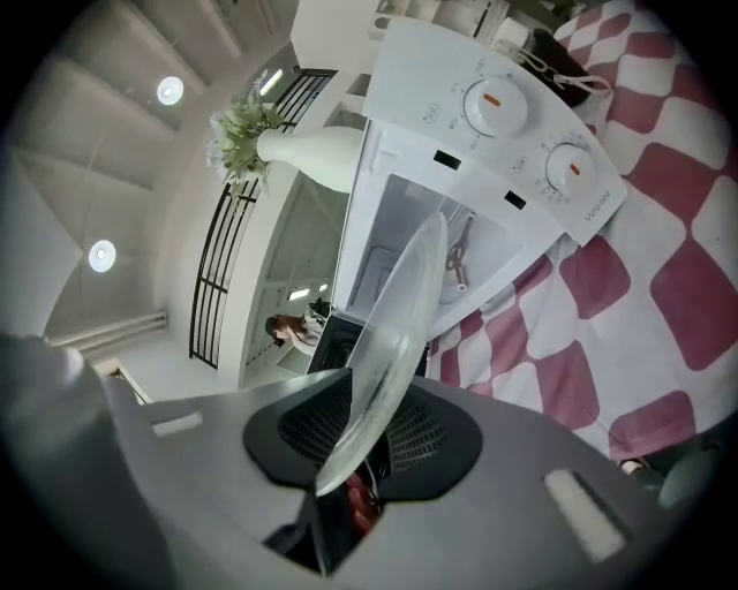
- estimated depth of the spot at pixel (208, 315): 8 feet.
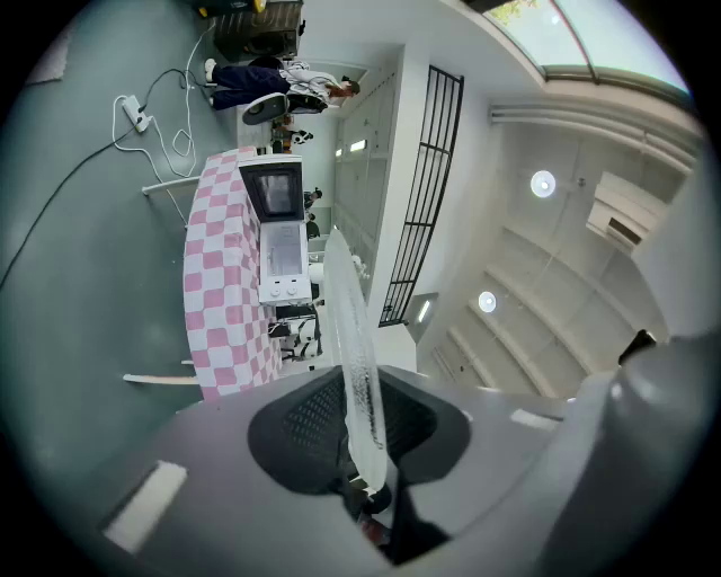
- estimated depth of the spot at pixel (403, 318): 17 feet.
